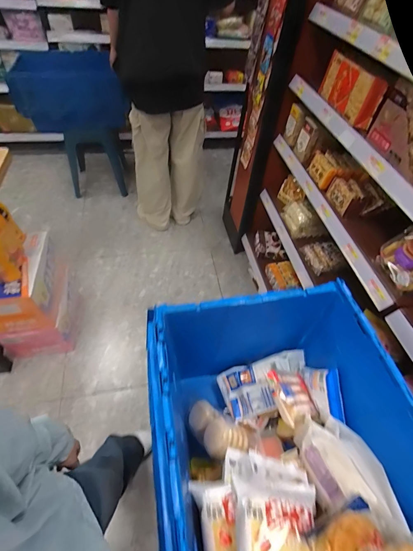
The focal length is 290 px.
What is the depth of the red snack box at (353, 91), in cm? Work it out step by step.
Edges: (324, 74), (378, 108)
True size: about 19.0 cm
Size in pixels = sqrt((378 - 324)^2 + (108 - 74)^2) = 64 px
Distance from the camera = focal length * true size / size in pixels = 290 * 19.0 / 64 = 86.1 cm
